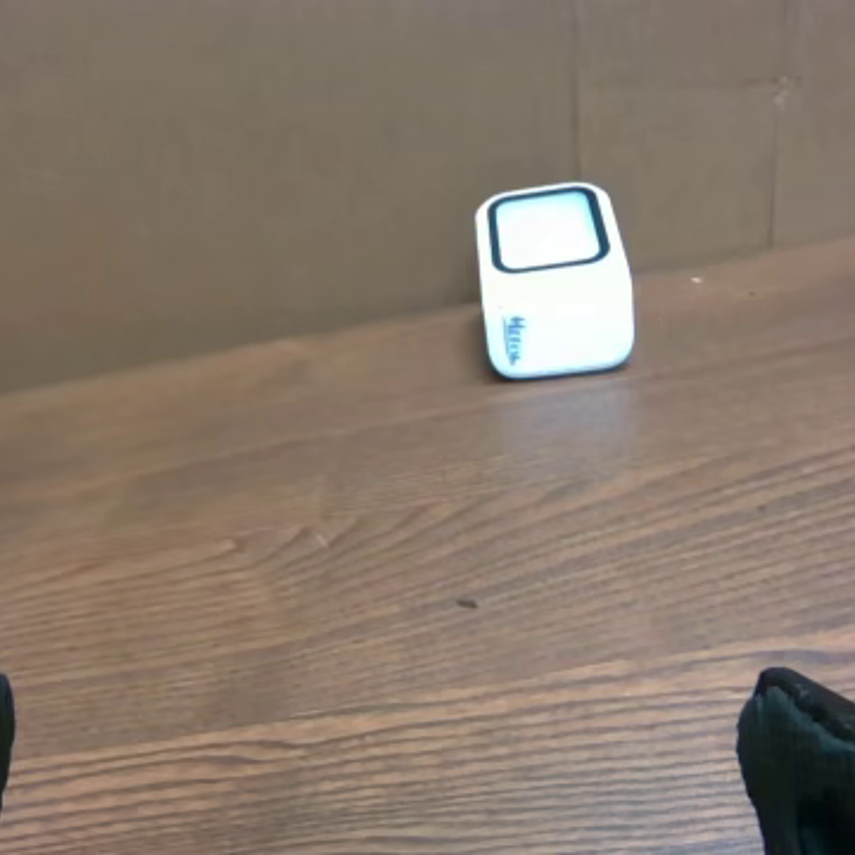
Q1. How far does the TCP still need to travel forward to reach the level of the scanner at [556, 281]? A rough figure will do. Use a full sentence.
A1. In the gripper's forward direction, the gap from the tips to the scanner at [556, 281] measures 15 inches.

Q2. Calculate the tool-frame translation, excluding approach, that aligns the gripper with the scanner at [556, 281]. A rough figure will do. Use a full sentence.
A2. To line the gripper up with the scanner at [556, 281] in its own frame, it should move 4 inches right and 2 inches down.

